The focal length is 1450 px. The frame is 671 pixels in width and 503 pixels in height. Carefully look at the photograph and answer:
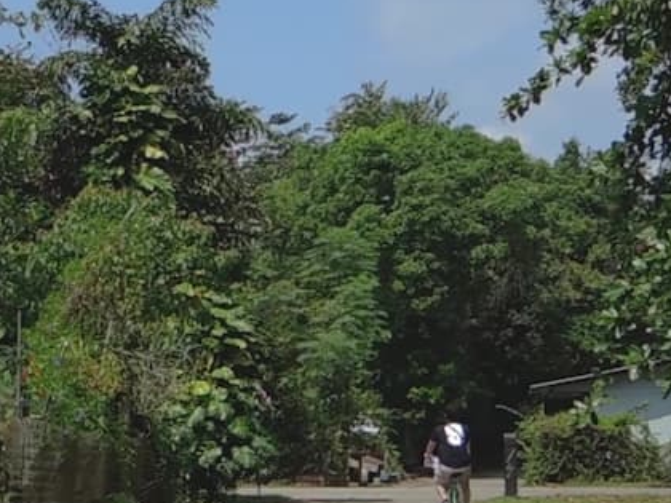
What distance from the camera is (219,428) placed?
24483 millimetres

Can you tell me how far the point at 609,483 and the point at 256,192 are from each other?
1290 cm

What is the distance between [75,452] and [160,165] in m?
11.8

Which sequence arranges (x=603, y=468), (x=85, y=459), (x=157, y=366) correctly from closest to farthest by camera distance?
(x=85, y=459) < (x=157, y=366) < (x=603, y=468)

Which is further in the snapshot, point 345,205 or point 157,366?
point 345,205

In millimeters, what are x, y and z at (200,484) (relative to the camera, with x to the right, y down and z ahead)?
(-2362, 4083, 25173)

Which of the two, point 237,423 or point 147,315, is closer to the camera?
point 147,315

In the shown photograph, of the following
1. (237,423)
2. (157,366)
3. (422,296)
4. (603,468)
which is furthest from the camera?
(422,296)

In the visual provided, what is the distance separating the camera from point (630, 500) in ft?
93.2

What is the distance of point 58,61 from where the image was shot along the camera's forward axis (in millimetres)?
26925

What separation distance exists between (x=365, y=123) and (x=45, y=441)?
46.7m

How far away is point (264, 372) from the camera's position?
26.7 metres

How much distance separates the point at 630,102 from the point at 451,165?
26.4 metres

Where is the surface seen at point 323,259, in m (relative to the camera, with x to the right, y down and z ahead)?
(-0.36, 0.24, 43.55)

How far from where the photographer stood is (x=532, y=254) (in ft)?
158

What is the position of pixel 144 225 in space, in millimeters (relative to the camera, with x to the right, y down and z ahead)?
(-2501, -335, 18859)

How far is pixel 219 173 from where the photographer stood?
27752 mm

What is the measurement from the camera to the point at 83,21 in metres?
27.2

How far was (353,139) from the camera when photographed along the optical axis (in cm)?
4899

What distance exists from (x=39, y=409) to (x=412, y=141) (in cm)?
3454

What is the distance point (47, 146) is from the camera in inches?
1027

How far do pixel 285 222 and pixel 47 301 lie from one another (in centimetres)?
2839

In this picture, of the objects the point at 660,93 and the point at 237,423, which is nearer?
the point at 660,93
